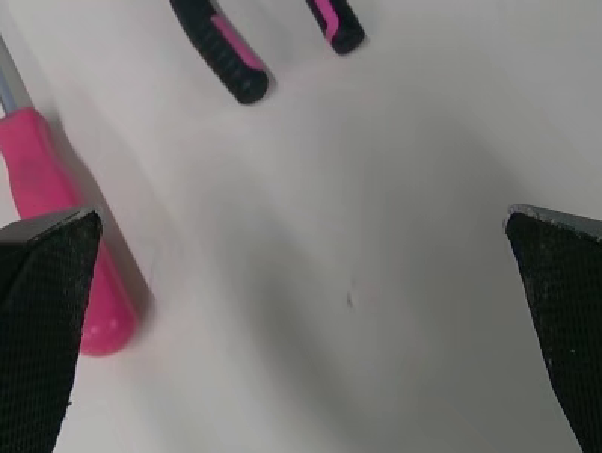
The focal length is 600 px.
Q: From this vantage point, how far off is the pink screwdriver seen at 43,174?
A: 18.0 cm
Q: Which is further off, the spot at 124,114 or the spot at 65,311?
A: the spot at 124,114
Q: what is distance between the spot at 65,311 and the spot at 227,83
A: 12.7 cm
Q: In this picture, how far from the camera is the spot at 374,201?
A: 19.1 cm
Q: What depth does the camera see the spot at 468,24 at?
A: 20.7 cm
Q: Camera-to-spot at 325,71 range?
A: 20.3 cm
Q: How far from the camera would you say the spot at 157,441 is?
A: 17.0 cm
Q: Distance of the spot at 227,83 from the lens?
A: 19.5 cm
